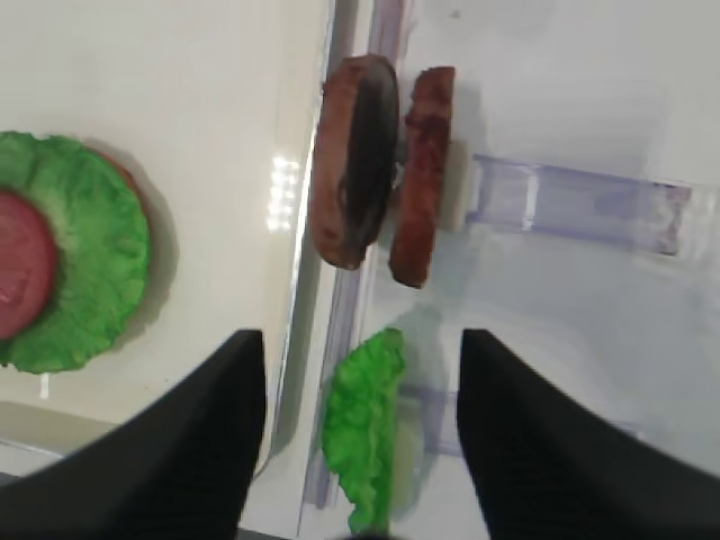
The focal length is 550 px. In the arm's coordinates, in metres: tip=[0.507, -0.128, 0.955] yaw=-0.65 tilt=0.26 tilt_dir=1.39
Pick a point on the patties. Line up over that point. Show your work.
Patties: at (380, 171)
Going straight down, the gripper lands at: (389, 284)
Offset right in the image ≈ -0.007 m
Offset up in the image ≈ 0.042 m
Image right, in the arm's axes = (cos(yaw), sin(yaw)) = (cos(-0.65), sin(-0.65)) = (0.796, -0.605)
Image up, in the arm's axes = (-sin(yaw), cos(yaw)) = (0.605, 0.796)
Move = offset right * image right + offset up * image up = -0.007 * (0.796, -0.605) + 0.042 * (0.605, 0.796) = (0.020, 0.038) m
Target = tip + move = (0.507, -0.128) + (0.020, 0.038) = (0.527, -0.090) m
Length of the move = sqrt(0.020^2 + 0.038^2) = 0.043 m
Lined up before the move (within 0.02 m)? 0.043 >= 0.02, so no
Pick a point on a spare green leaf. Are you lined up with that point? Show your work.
Spare green leaf: at (367, 425)
Going straight down, the gripper lands at: (389, 284)
Offset right in the image ≈ -0.014 m
Offset up in the image ≈ -0.086 m
Image right, in the arm's axes = (cos(yaw), sin(yaw)) = (cos(-0.65), sin(-0.65)) = (0.796, -0.605)
Image up, in the arm's axes = (-sin(yaw), cos(yaw)) = (0.605, 0.796)
Move = offset right * image right + offset up * image up = -0.014 * (0.796, -0.605) + (-0.086) * (0.605, 0.796) = (-0.063, -0.060) m
Target = tip + move = (0.507, -0.128) + (-0.063, -0.060) = (0.444, -0.188) m
Length of the move = sqrt((-0.063)^2 + (-0.060)^2) = 0.087 m
Lined up (within 0.02 m)? 0.087 >= 0.02, so no
